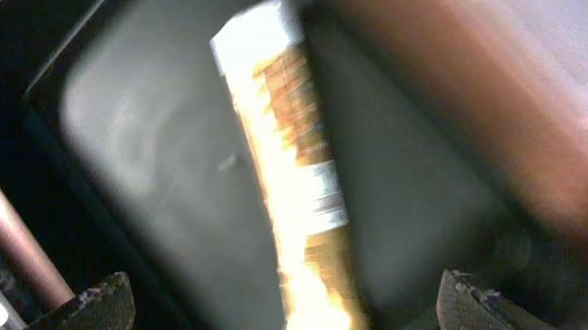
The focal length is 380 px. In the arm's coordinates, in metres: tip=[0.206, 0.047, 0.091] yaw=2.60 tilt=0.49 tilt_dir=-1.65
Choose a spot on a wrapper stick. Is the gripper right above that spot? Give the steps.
Wrapper stick: pixel (258, 42)
Spot straight below the gripper: (331, 222)
Gap right in the image: about -0.037 m
Gap up in the image: about 0.089 m
Image right, in the arm's axes = (cos(yaw), sin(yaw)) = (cos(2.60), sin(2.60)) = (-0.857, 0.516)
Image up, in the arm's axes = (-sin(yaw), cos(yaw)) = (-0.516, -0.857)
Move = gap right * image right + gap up * image up = -0.037 * (-0.857, 0.516) + 0.089 * (-0.516, -0.857) = (-0.014, -0.095) m
New position = tip + move = (0.206, 0.047) + (-0.014, -0.095) = (0.192, -0.048) m
Distance to move = sqrt((-0.014)^2 + (-0.095)^2) = 0.096 m
Lined up (within 0.02 m)? 0.096 >= 0.02, so no
